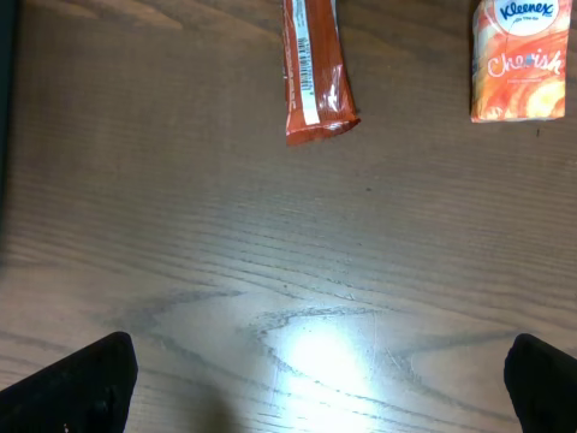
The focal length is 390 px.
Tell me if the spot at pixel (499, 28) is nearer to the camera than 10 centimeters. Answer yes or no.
no

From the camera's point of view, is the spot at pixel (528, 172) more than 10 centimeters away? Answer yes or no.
yes

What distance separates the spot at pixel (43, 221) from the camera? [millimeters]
about 308 millimeters

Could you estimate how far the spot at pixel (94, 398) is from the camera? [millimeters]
about 84 millimeters

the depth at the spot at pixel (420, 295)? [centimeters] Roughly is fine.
about 29 centimeters

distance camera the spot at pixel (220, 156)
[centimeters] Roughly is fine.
about 29 centimeters

